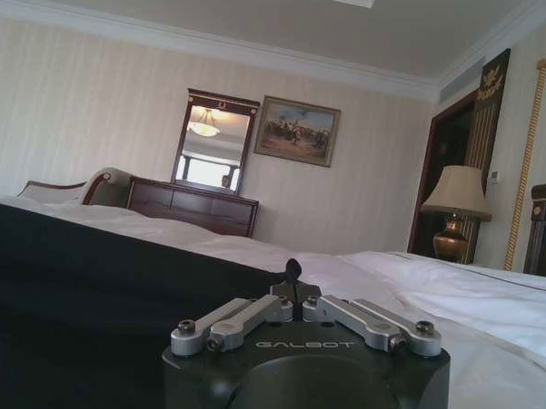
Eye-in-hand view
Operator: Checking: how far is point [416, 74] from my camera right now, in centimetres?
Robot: 365.8 cm
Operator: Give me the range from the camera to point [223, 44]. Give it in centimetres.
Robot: 374.4 cm
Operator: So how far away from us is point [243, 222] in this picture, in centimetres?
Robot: 316.0 cm
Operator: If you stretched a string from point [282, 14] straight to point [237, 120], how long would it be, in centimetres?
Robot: 106.2 cm
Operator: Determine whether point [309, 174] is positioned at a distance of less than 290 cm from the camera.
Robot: no
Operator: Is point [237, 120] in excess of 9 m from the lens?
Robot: no
